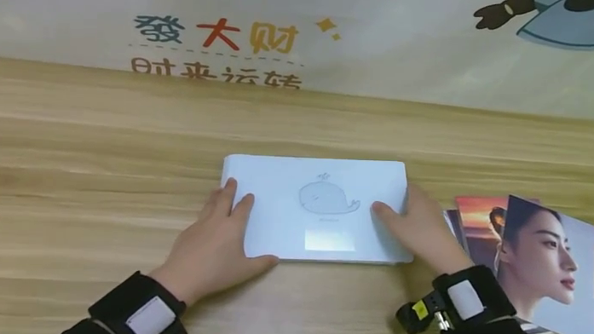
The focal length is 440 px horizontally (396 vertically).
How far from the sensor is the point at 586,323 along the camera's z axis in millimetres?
529

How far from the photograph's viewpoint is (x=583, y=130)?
695 millimetres

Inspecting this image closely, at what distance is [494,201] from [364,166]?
19.5 cm

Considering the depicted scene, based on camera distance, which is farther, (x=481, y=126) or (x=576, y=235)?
(x=481, y=126)

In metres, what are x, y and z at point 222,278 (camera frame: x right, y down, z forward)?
(-0.070, 0.117, 0.444)

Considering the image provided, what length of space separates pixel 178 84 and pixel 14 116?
0.211 metres

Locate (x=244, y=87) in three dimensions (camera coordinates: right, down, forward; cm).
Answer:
(-8.0, -13.5, 66.8)

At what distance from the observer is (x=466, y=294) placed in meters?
0.405

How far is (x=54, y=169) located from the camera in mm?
576

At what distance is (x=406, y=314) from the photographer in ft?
1.522

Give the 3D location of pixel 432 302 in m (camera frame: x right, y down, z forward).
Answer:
(0.130, 0.144, 0.430)

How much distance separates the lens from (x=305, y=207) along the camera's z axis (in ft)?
1.801

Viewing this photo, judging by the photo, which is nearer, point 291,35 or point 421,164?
point 291,35

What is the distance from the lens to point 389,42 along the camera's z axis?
0.560 metres

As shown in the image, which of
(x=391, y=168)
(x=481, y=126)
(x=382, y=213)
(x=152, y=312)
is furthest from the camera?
(x=481, y=126)

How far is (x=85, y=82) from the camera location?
0.647 m

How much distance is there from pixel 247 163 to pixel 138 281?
0.704 ft

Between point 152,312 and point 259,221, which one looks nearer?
point 152,312

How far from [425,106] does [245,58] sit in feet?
0.963

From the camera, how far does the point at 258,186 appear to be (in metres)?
0.557

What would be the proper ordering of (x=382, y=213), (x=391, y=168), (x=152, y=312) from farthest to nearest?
(x=391, y=168) > (x=382, y=213) > (x=152, y=312)

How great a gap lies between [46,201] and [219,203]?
21.6 centimetres

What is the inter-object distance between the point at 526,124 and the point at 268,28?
0.451 metres
